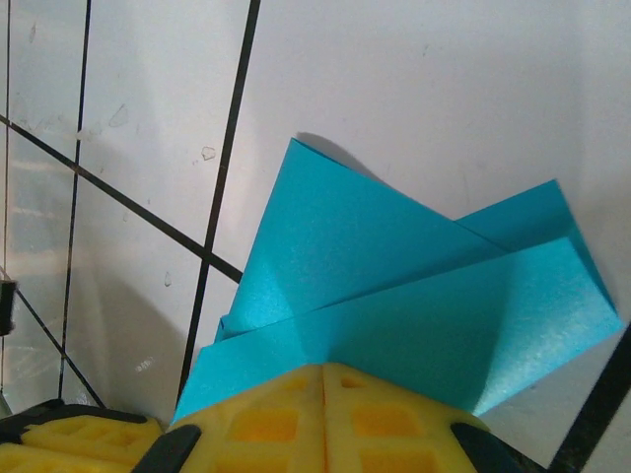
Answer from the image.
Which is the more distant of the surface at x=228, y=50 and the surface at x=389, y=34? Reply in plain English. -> Probably the surface at x=228, y=50.
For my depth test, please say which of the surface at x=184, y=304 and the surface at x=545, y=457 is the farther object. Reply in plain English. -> The surface at x=184, y=304, by depth.
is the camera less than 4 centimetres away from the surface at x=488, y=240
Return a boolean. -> False
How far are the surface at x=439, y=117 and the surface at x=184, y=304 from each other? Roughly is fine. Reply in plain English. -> ~10 centimetres
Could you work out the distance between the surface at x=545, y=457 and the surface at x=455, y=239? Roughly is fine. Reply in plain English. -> roughly 4 centimetres
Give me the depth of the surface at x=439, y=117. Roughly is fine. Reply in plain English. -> Maybe 7 centimetres.
